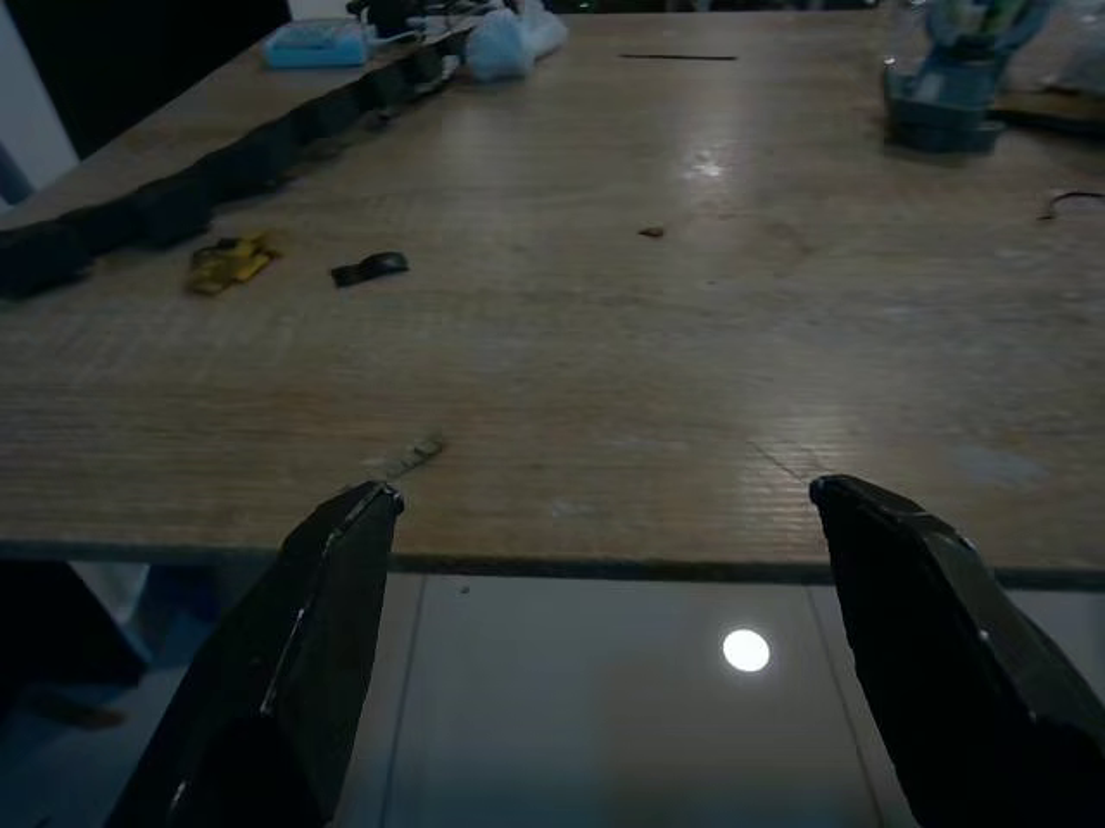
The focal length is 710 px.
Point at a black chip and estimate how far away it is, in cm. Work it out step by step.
Location: (366, 271)
Edges: (331, 278), (406, 258)
Size in pixels = √((406 - 331)² + (278 - 258)²) = 78 px
True size ≈ 3.7 cm
Depth = focal length · true size / size in pixels = 710 · 3.7 / 78 = 33.7 cm
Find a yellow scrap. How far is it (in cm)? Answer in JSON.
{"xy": [227, 261], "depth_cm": 34.6}
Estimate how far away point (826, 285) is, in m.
0.322
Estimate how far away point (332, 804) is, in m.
0.077
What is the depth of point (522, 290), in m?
0.325
